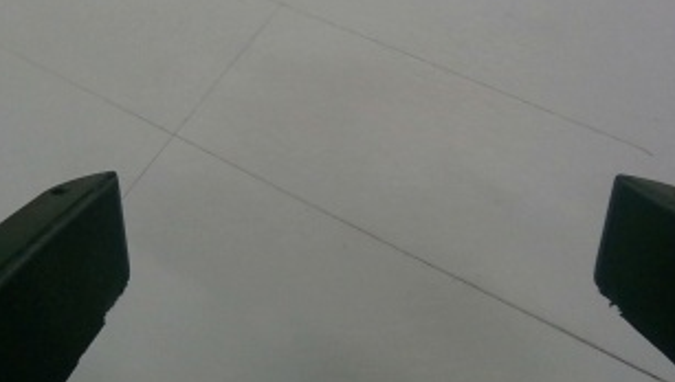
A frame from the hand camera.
> Any idea how far the spot at 489,279 is from the spot at 218,31 (inches)? No need to be exact. Spell it out.
Seven inches
> At what distance from the camera does the spot at 524,218 appear (inches)? No need to be exact. Spell it out.
Eight inches
> the spot at 218,31 vs the spot at 489,279, which is further away
The spot at 218,31
> In terms of depth, which comes first from the camera: the spot at 104,365 or the spot at 295,38?
The spot at 104,365
